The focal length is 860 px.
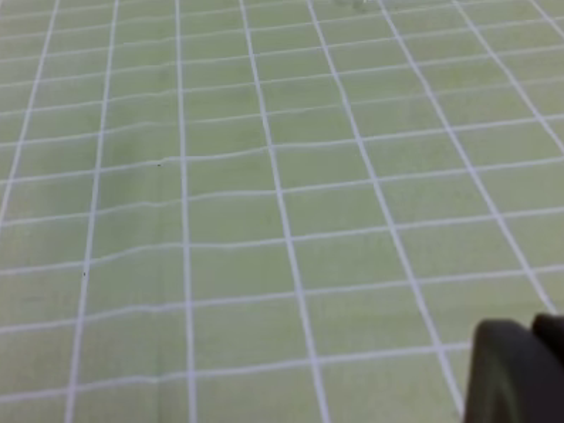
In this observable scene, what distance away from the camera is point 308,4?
0.621 m

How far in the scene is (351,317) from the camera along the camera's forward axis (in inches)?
14.04

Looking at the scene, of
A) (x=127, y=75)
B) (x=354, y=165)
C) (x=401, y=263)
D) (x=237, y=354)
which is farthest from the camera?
(x=127, y=75)

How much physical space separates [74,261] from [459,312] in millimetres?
172

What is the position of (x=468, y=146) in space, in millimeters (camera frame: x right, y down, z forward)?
(95, -33, 457)

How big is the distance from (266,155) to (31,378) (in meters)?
0.182

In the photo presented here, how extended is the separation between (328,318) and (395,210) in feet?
0.265

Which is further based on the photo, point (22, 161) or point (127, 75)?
point (127, 75)

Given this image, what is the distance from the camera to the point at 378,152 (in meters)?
0.457

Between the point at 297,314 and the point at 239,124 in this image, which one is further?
the point at 239,124

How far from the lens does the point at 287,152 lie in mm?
461

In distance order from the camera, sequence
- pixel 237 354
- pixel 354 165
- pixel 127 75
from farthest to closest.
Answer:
1. pixel 127 75
2. pixel 354 165
3. pixel 237 354

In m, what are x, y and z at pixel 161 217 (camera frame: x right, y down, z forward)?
(-0.059, 0.003, 0.419)

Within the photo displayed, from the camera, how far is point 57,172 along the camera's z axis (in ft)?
1.502

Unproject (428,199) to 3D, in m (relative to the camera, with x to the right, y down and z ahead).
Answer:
(0.069, -0.006, 0.421)

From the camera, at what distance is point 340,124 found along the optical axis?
0.482 meters

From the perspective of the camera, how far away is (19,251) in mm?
402

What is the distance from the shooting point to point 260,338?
348 mm

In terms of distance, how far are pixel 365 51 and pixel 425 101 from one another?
7.4 centimetres

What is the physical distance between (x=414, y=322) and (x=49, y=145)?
24.0 centimetres

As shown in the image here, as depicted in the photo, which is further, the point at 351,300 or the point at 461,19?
the point at 461,19

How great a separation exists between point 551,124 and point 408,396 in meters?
0.209

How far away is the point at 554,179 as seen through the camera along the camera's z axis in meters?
0.429
